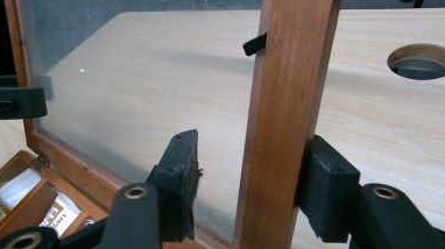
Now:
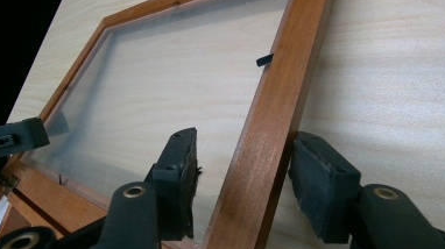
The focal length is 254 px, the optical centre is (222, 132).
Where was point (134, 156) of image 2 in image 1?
hidden
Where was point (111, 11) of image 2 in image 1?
[164, 49]
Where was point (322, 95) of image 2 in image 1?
hidden
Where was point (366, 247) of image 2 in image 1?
on the gripper
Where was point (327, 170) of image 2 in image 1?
on the gripper
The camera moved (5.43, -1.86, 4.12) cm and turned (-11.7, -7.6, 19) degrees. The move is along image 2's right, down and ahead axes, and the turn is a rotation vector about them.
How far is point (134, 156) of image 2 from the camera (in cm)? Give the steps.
Match in image 1: hidden, so can't triangulate
Estimated depth ≈ 20.1 cm
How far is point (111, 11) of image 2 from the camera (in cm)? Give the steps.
Match in image 1: (164, 49)
Lens distortion: small
Without the rotation = (164, 49) rotated by (11.7, 7.6, -19) degrees = (161, 11)
Disparity in x = 161 - 111 = 50 px
Pixels from centre = 161 - 222 = -61 px
Depth = (focal length * move right - pixels from centre * move ahead) / disparity = (254 * 5.43 - (-61) * 4.12) / 50 = (1379.22 - (-251.32)) / 50 = 1630.54 / 50 = 32.6 cm
